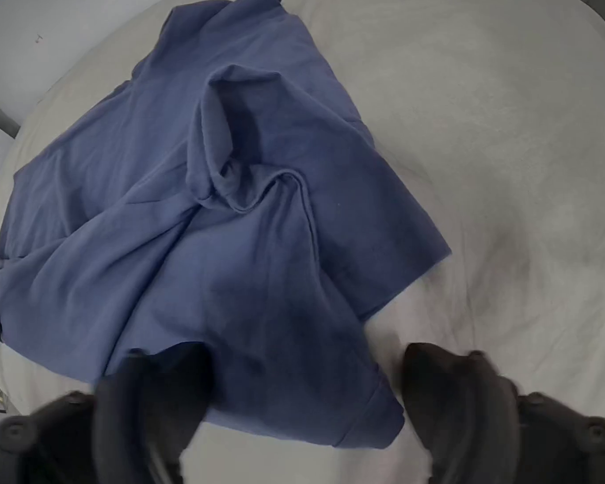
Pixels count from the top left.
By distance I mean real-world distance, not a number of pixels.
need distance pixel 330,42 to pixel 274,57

6.4 centimeters.

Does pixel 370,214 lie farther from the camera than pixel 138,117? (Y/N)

N.

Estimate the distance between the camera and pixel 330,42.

15.5 centimeters.

